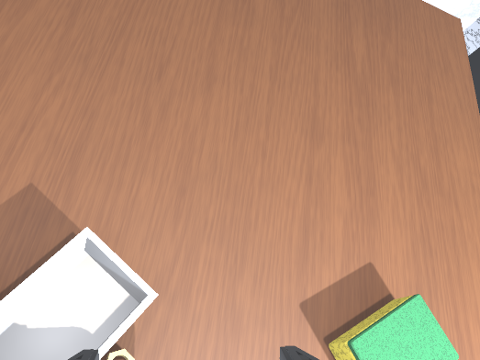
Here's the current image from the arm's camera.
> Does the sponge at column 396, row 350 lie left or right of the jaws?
right
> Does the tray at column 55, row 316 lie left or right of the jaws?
left
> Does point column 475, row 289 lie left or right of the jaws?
right
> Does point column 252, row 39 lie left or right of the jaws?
right
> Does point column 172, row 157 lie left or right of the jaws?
left
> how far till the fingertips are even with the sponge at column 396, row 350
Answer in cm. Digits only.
15.6
